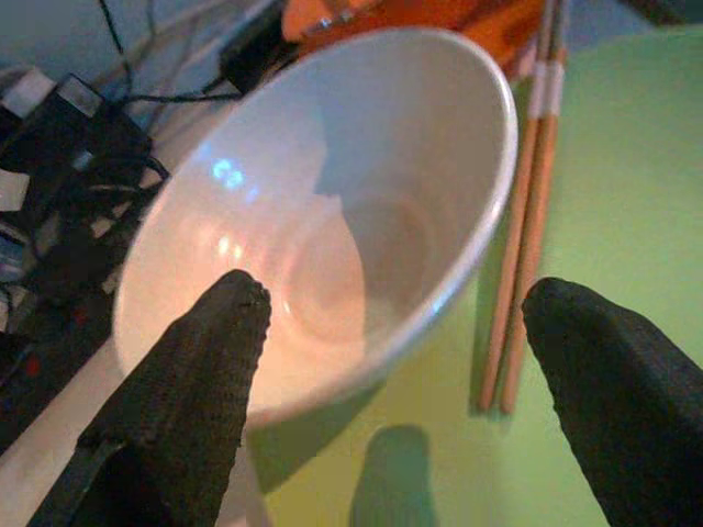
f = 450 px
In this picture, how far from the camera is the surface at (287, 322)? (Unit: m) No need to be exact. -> Seen from the camera, the surface at (287, 322) lies at a depth of 0.19 metres.
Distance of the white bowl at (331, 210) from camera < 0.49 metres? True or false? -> True.
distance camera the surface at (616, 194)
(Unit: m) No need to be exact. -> The distance from the camera to the surface at (616, 194) is 0.16 metres.
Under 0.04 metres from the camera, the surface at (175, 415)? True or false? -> False.
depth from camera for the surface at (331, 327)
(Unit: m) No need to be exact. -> In this image, the depth of the surface at (331, 327) is roughly 0.18 metres.
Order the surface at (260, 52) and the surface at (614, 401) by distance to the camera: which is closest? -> Comparing the surface at (260, 52) and the surface at (614, 401), the smaller distance from the camera belongs to the surface at (614, 401).
